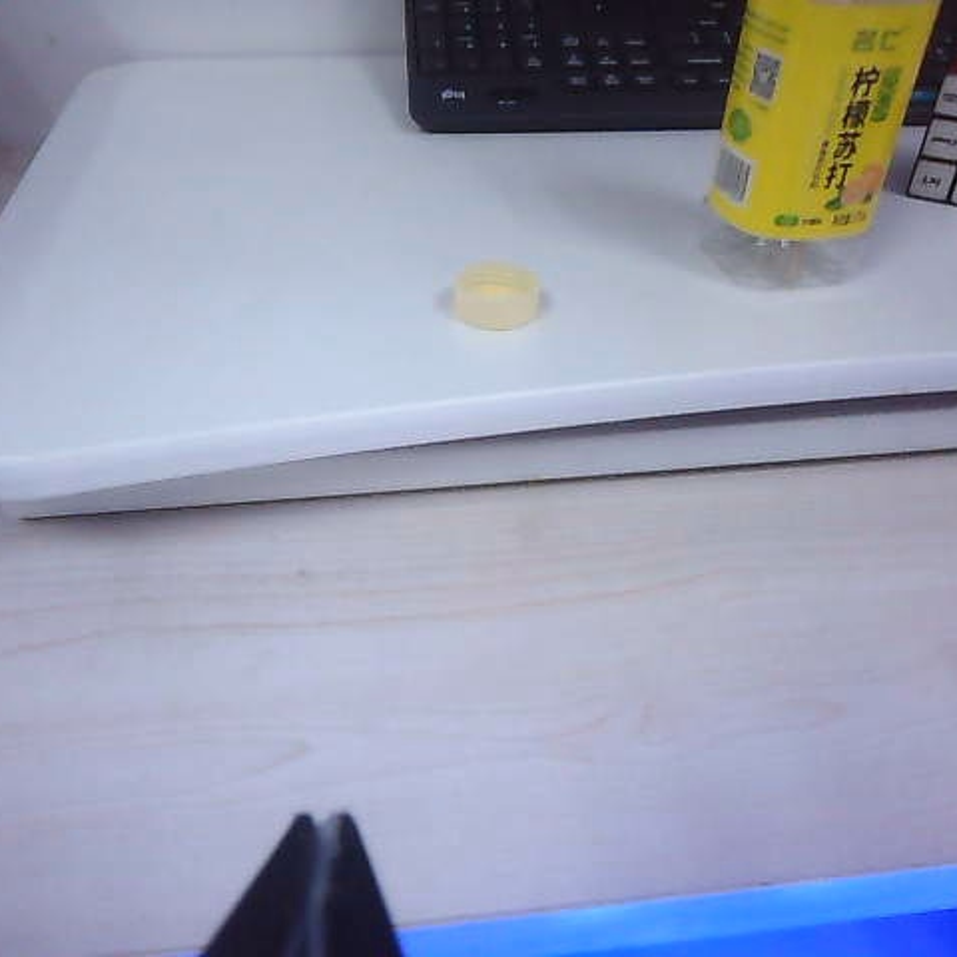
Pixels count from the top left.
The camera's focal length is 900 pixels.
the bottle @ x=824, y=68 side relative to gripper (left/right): right
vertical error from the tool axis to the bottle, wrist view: up 51 mm
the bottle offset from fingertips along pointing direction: 285 mm
